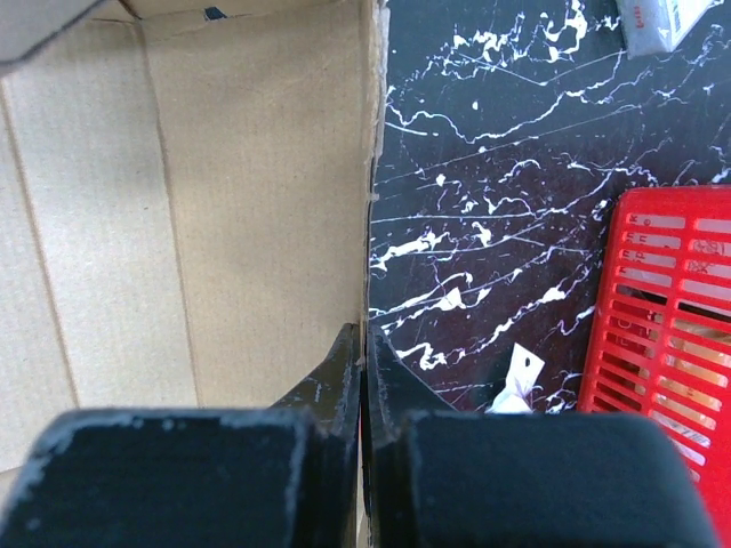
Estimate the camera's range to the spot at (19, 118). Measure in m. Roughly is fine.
~0.16 meters
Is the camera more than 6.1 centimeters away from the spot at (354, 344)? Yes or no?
yes
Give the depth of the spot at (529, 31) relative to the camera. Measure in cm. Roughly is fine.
~27 centimeters
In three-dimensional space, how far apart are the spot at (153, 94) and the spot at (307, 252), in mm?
~96 millimeters
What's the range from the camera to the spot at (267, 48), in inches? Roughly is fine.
~8 inches
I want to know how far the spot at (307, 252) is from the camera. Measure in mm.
~226 millimeters
